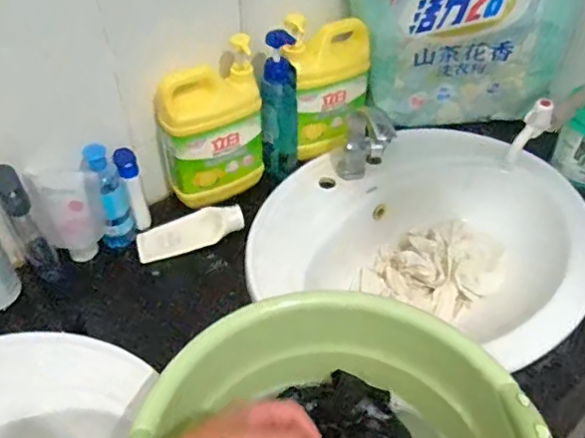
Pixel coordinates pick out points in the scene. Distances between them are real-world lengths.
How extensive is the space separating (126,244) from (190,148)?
169mm

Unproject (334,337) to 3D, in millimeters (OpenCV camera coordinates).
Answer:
(43, 121, 571)

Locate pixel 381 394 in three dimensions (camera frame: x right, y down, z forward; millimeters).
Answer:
(98, 194, 618)

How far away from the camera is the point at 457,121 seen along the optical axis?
100.2 centimetres

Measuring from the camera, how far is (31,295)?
0.79 meters

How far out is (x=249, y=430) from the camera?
371mm

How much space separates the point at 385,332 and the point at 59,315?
0.47 m

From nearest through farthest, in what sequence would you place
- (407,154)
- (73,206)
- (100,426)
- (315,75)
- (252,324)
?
(252,324)
(100,426)
(73,206)
(315,75)
(407,154)

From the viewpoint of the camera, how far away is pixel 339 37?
32.99 inches

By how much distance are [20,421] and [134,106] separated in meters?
0.43

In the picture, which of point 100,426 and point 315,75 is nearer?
point 100,426

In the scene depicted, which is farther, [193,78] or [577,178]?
[577,178]

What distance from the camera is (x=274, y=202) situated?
85.6cm

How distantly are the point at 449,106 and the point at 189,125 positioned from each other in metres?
0.47

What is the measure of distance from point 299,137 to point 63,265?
0.40 meters

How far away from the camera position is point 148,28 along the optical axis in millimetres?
736

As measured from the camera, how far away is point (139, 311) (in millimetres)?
789

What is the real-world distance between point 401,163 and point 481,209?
0.492 feet

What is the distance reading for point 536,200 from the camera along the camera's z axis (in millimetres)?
875

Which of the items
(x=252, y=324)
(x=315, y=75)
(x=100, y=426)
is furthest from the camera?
(x=315, y=75)

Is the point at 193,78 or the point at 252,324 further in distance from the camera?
the point at 193,78

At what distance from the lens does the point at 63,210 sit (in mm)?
752

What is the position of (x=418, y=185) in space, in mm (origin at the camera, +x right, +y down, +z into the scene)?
(209, -56, 935)
